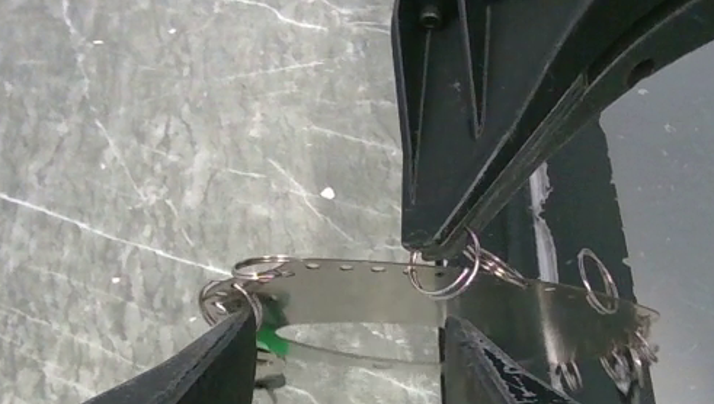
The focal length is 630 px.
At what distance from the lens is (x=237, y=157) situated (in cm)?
47.4

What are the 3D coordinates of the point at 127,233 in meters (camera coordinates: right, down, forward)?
(-0.167, 0.023, 0.460)

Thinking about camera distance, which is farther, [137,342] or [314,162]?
[314,162]

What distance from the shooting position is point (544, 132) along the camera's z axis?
17.5cm

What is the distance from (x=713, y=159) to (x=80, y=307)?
0.439 meters

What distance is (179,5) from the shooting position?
1.841 feet

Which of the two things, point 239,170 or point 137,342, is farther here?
point 239,170

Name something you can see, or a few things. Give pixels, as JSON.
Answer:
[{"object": "thin silvery looped keyring", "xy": [358, 291]}]

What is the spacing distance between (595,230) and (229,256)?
9.63 inches

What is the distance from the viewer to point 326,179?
45.2 cm

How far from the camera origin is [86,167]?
49.4 centimetres

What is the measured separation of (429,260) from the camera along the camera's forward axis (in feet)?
0.604

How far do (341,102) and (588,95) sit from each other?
319mm

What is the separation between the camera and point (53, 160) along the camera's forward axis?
0.504m

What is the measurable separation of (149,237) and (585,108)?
0.354 metres

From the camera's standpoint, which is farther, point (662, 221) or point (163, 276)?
point (163, 276)

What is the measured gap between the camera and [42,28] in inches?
22.72

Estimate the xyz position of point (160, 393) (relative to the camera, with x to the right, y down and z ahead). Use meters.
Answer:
(-0.030, 0.029, 0.093)
